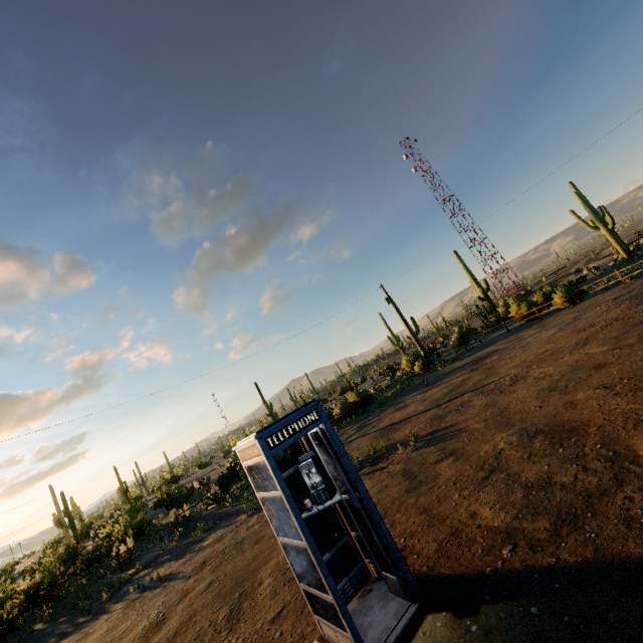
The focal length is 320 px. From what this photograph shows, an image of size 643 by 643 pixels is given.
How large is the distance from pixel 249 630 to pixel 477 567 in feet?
12.7

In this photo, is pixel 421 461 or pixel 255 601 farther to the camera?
pixel 421 461

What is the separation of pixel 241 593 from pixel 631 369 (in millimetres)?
9439

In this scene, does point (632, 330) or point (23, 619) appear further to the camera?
point (23, 619)

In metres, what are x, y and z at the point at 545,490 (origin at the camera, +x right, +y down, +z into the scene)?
(3.20, 2.43, 4.61)

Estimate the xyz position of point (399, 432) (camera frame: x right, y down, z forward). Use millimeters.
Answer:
(3001, 4279, 12391)

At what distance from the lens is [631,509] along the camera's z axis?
3.58m

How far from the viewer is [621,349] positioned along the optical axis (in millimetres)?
8195

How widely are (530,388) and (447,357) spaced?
875 inches

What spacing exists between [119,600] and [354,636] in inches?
455

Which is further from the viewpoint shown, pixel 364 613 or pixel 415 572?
pixel 415 572

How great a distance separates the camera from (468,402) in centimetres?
1127

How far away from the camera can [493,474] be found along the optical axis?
5789mm

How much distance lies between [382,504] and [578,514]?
13.0ft

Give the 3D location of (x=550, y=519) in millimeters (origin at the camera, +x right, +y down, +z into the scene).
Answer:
(2866, 2488, 4031)

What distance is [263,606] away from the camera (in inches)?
223

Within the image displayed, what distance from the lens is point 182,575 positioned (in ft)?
31.6

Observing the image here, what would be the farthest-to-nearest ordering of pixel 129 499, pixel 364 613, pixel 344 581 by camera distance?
pixel 129 499 → pixel 344 581 → pixel 364 613

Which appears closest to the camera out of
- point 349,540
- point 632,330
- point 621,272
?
point 349,540

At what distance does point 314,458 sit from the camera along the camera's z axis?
470cm

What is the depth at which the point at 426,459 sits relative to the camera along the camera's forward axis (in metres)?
8.26

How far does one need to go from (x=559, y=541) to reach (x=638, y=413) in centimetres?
302

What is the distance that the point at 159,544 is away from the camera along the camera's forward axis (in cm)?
1608
